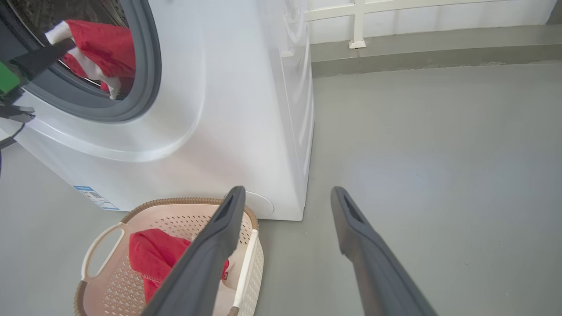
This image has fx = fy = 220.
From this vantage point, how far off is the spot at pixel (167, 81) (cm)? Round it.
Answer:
27 centimetres from the camera.
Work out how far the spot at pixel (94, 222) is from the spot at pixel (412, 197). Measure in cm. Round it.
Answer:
About 80 centimetres apart.
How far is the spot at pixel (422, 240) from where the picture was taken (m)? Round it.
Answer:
Approximately 0.39 metres.
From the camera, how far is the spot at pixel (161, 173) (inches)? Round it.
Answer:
It's about 15 inches away.
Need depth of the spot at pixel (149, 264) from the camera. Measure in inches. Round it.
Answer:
Estimated at 11 inches.
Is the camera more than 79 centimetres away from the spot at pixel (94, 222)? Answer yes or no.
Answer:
No.
